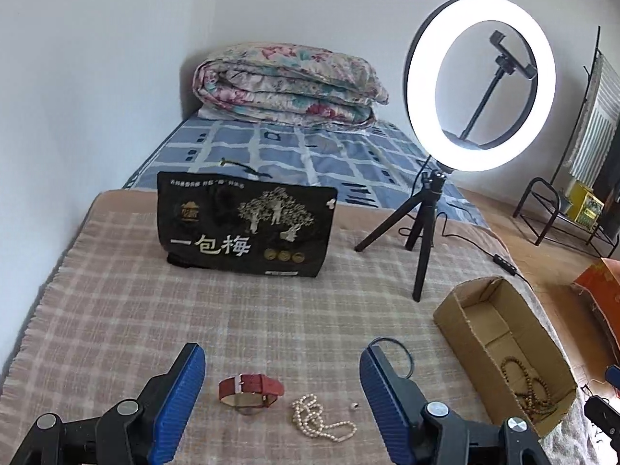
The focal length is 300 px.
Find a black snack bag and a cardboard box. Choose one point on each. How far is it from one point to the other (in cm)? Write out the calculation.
Black snack bag: at (213, 221), depth ≈ 38.2 cm
Cardboard box: at (485, 318), depth ≈ 41.6 cm
Offset across the image ≈ 46.5 cm
Depth offset = 41.6 - 38.2 = 3.4 cm
Straight-line distance = √(offset across the image² + depth offset²) = √(46.5² + 3.4²) = 46.6 cm
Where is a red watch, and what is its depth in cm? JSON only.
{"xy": [253, 392], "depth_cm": 25.5}
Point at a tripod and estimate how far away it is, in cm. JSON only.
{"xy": [429, 212], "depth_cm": 39.6}
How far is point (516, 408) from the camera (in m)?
0.244
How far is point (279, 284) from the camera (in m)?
0.427
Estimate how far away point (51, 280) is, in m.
0.360
